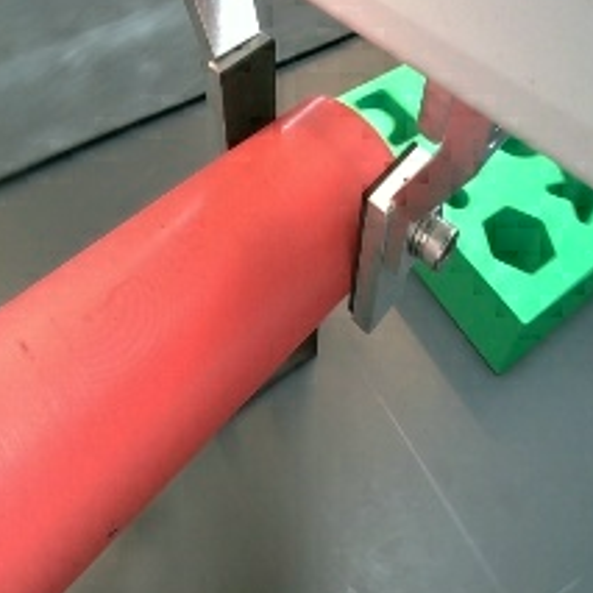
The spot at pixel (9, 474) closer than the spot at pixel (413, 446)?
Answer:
Yes
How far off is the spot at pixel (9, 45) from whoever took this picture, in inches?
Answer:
16.9 inches
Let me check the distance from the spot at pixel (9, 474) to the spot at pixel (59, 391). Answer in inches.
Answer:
0.6 inches
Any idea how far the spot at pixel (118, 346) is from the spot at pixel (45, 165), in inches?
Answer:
16.7 inches
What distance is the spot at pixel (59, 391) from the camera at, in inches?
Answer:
3.7 inches
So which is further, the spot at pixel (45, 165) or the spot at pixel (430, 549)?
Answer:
The spot at pixel (45, 165)
